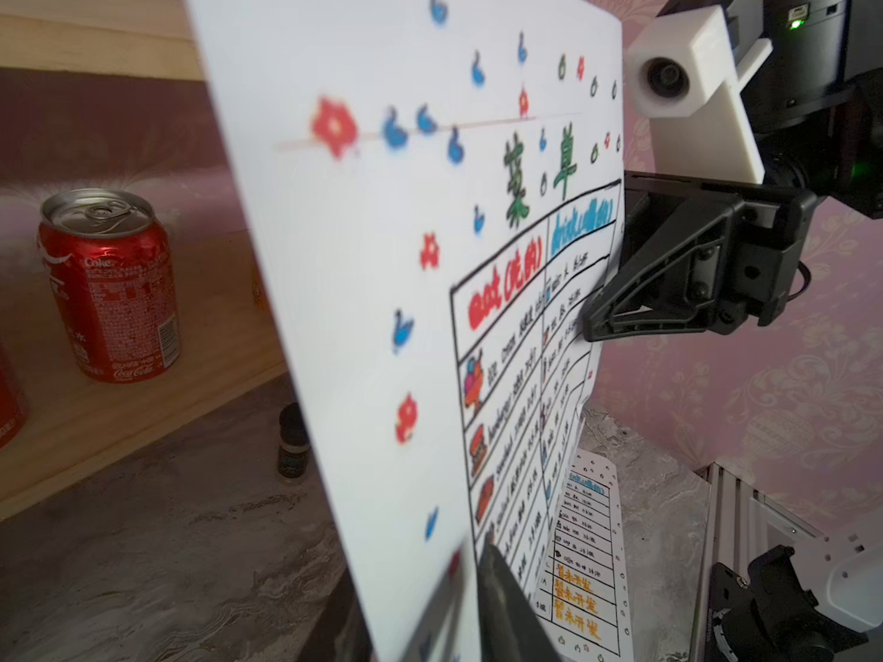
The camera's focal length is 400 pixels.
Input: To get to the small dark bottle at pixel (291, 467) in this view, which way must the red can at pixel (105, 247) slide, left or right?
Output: right
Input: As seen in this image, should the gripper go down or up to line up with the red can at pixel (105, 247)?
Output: up
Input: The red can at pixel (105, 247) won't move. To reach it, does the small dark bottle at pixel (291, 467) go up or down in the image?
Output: up
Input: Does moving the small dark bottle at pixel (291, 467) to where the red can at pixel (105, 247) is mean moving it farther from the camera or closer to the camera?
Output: closer
